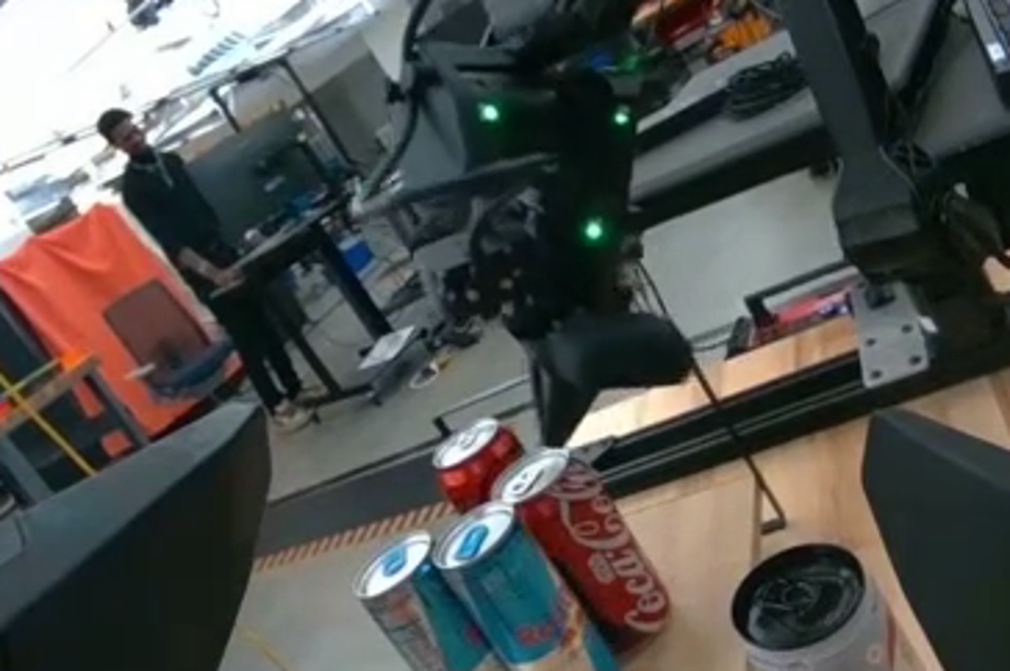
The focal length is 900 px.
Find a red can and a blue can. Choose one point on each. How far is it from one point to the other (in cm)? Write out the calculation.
Red can: at (550, 483), depth ≈ 51.3 cm
Blue can: at (409, 600), depth ≈ 49.0 cm
Difference across the image ≈ 9.8 cm
Depth difference = 51.3 − 49.0 = 2.3 cm
Total distance = √(difference across the image² + depth difference²) = √(9.8² + 2.3²) = 10.1 cm
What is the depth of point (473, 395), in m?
3.82
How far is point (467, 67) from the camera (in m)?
0.42
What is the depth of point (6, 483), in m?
4.18
